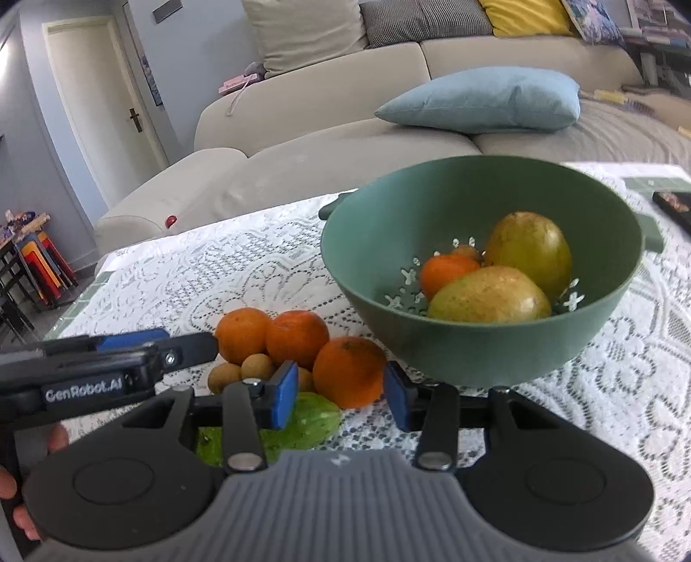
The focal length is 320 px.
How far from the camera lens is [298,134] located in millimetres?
1108

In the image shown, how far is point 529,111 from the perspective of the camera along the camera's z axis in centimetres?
46.5

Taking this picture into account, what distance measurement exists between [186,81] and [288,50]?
58.7 cm

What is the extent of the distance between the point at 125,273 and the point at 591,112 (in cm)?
112.5

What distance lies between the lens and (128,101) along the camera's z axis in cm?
206.9

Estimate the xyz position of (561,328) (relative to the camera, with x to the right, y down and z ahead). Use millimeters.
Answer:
(85, 14, 103)

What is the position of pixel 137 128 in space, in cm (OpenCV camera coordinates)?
(-183.3, -147.2, 222.4)

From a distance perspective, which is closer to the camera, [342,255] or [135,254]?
[342,255]

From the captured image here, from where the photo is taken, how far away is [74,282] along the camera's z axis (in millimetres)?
2017

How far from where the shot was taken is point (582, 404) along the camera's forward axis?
0.454 ft

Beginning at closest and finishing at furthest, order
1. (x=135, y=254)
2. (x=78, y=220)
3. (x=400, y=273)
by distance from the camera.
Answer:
1. (x=400, y=273)
2. (x=135, y=254)
3. (x=78, y=220)

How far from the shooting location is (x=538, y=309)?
139 millimetres

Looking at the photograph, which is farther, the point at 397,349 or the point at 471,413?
the point at 397,349

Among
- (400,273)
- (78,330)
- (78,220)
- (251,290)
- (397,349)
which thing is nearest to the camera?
(397,349)

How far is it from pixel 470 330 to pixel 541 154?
525mm

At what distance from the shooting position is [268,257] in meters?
0.377

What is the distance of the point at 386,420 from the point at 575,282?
0.168 metres

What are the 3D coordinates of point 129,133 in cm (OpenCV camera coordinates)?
(-184.9, -138.5, 214.3)

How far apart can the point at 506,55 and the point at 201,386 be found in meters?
1.310

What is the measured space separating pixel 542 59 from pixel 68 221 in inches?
118.17

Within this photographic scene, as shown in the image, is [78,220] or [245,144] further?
[78,220]

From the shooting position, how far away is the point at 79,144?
1.611 metres

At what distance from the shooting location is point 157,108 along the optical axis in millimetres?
2203
